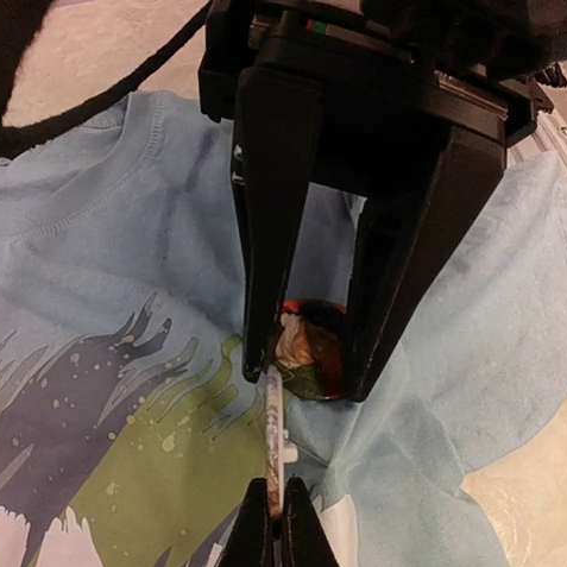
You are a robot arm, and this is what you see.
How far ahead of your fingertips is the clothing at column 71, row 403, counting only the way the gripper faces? Along where the gripper points, the separation between its tips and the clothing at column 71, row 403 is 49 millimeters.
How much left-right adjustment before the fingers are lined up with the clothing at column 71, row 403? Seen from the wrist camera, the clothing at column 71, row 403 is offset from the fingertips by 77 millimeters left.
